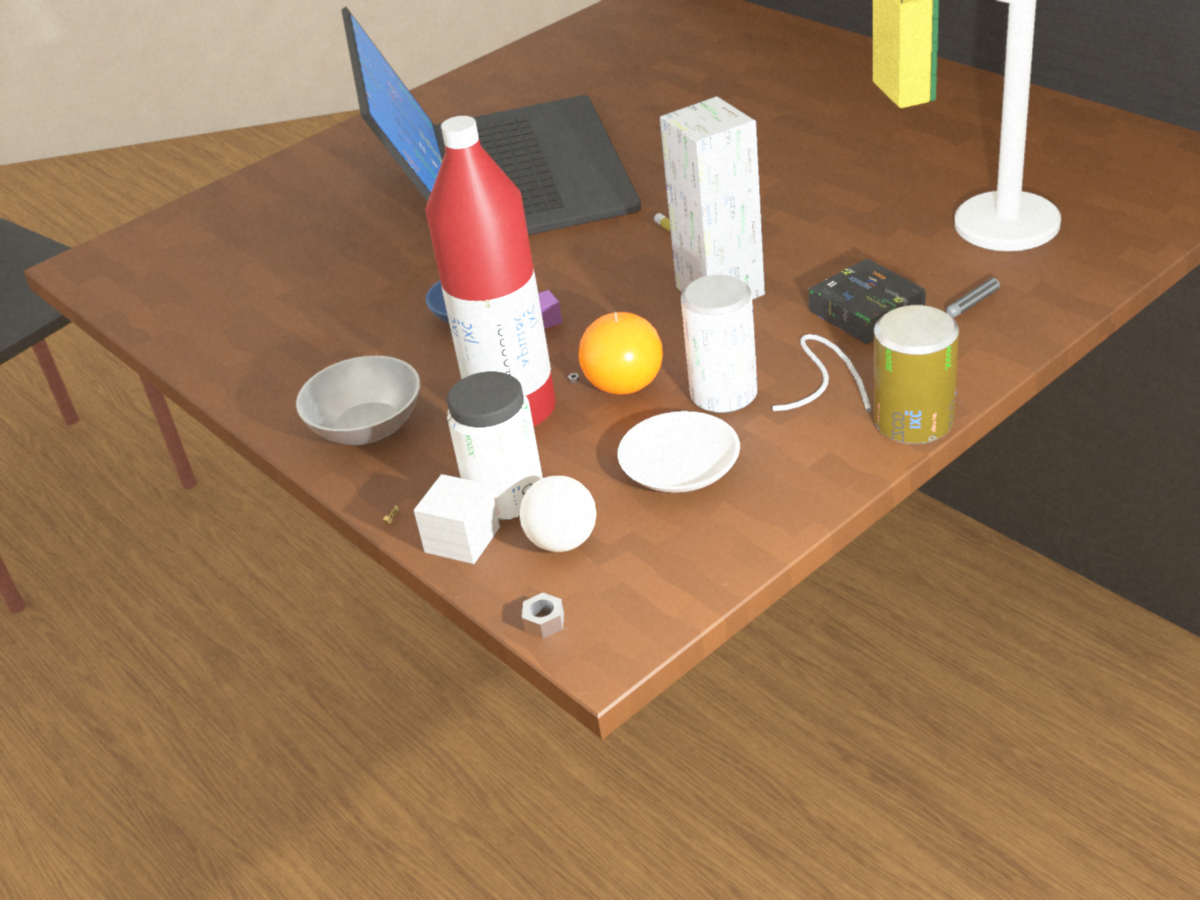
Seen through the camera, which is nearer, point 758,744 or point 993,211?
point 993,211

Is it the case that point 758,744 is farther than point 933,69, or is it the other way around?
point 758,744

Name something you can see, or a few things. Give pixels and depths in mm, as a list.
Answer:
- box (862, 298): 1482 mm
- bowl (678, 451): 1365 mm

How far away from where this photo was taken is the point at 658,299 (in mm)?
1578

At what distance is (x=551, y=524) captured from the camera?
4.064 ft

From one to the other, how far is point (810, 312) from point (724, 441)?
244 mm

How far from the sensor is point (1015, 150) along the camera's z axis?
1.541m

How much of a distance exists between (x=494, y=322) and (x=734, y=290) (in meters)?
0.226

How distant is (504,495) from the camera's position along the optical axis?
129.8 centimetres

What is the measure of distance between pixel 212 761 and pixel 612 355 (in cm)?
112.4

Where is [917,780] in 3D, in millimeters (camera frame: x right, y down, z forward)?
(439, 457, 1999)

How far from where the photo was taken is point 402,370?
4.815 ft

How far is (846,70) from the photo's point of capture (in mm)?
1963

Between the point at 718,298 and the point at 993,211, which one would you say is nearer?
the point at 718,298

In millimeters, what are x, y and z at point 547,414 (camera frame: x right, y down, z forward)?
(-52, -35, 1435)

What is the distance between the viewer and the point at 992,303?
1500mm

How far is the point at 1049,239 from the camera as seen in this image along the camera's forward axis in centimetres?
157.4

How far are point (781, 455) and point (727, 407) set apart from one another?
0.083 metres
